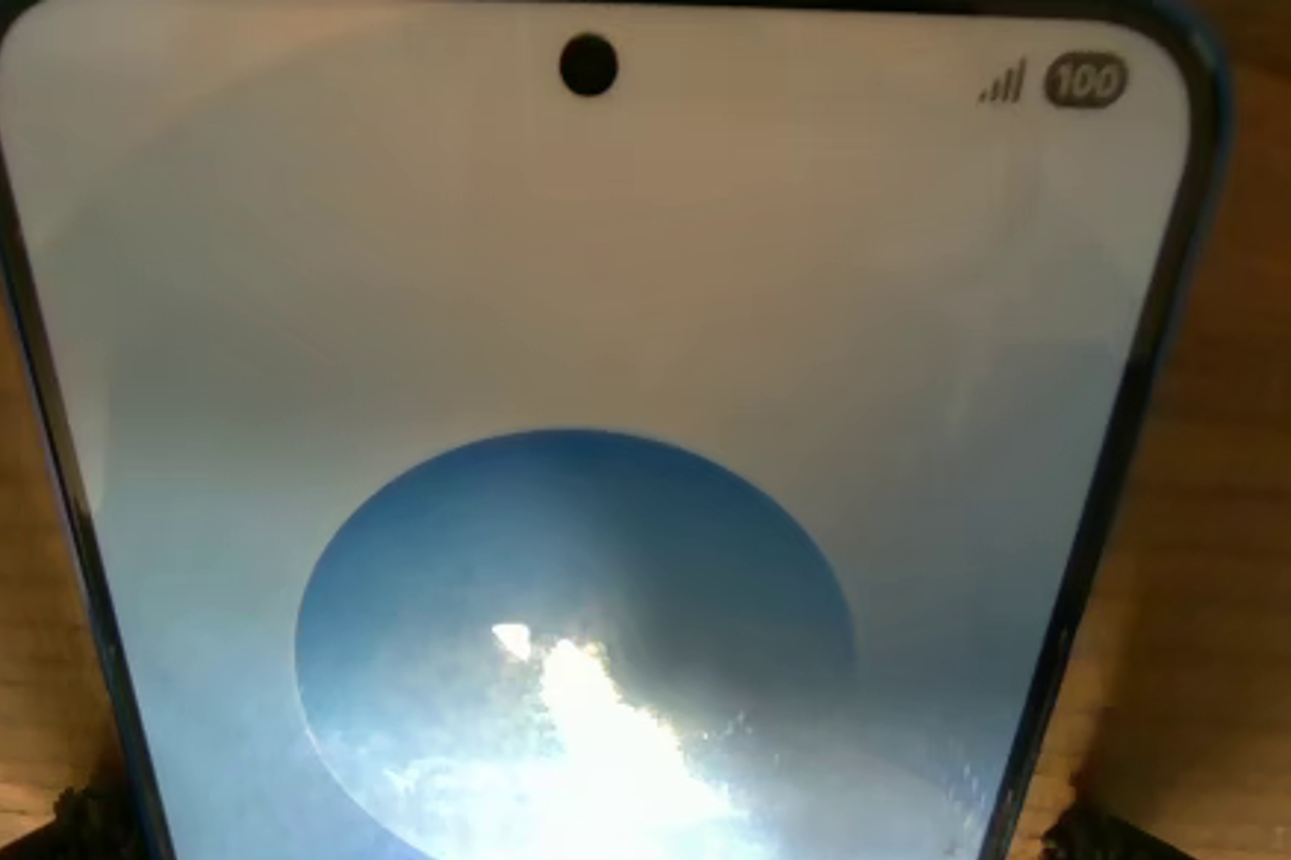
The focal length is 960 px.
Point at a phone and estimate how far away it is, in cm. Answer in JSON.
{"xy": [596, 325], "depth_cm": 6.2}
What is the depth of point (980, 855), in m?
0.08
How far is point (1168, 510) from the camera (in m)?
0.08
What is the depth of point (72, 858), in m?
0.09
